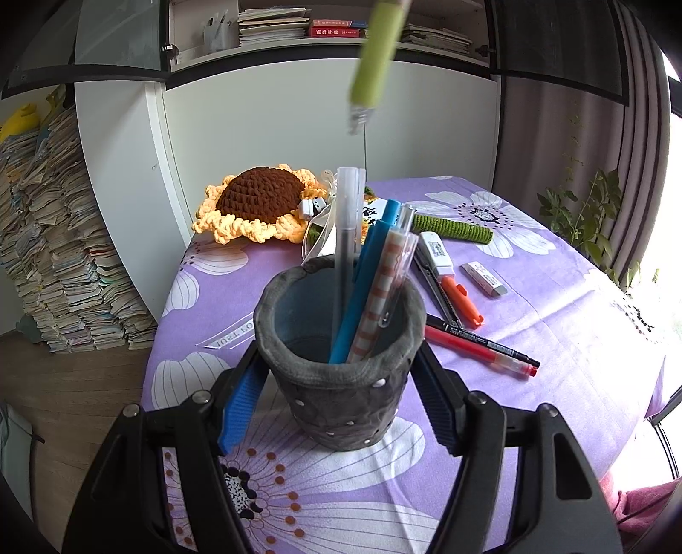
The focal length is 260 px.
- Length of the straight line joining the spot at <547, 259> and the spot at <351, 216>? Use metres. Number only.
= 0.332
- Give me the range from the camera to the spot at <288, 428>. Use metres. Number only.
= 0.151
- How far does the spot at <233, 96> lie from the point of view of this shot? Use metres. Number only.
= 0.487
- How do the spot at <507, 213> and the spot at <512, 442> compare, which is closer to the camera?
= spot at <512, 442>
